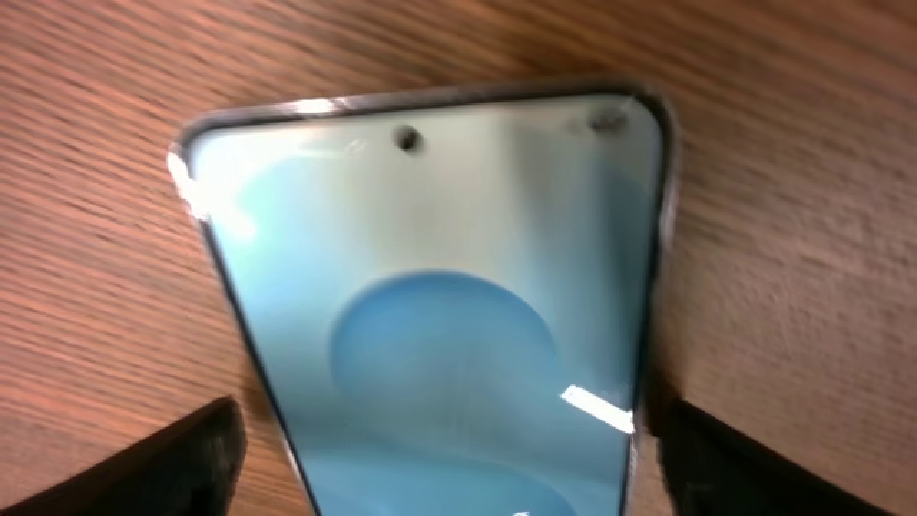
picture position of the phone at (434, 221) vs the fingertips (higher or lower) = higher
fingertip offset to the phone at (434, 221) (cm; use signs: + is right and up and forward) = -0.3, +4.4, +0.0
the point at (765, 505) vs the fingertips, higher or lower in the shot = lower
